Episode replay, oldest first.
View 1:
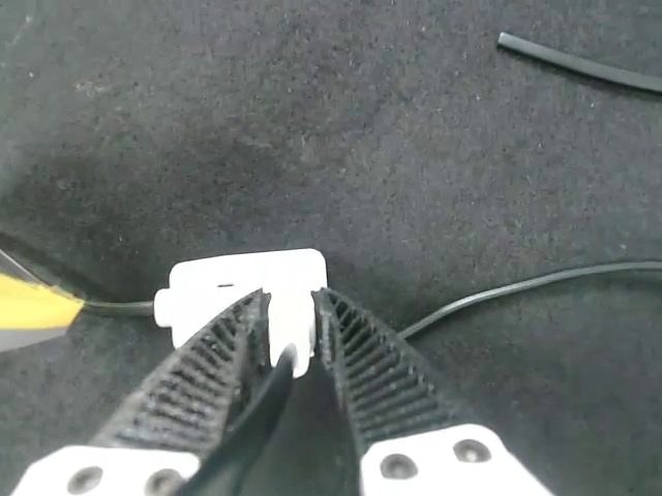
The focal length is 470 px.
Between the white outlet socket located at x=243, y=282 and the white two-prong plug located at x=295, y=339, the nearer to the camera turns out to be the white two-prong plug.
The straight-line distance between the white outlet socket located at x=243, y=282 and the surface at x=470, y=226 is 3.0 inches.
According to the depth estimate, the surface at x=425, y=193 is 6.3 inches from the camera.
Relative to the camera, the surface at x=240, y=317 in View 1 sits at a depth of 4.6 inches.
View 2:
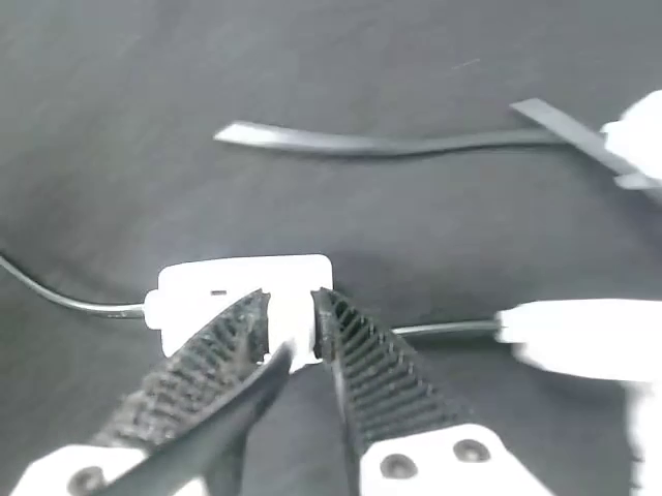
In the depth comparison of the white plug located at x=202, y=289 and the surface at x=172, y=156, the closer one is the white plug located at x=202, y=289.
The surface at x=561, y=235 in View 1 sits 6.1 inches from the camera.
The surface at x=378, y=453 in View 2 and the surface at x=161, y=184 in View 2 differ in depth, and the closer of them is the surface at x=378, y=453 in View 2.
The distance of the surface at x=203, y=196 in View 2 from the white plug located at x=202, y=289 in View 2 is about 1.5 inches.
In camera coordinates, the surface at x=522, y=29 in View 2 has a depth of 6.4 inches.
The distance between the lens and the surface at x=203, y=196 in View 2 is 6.5 inches.
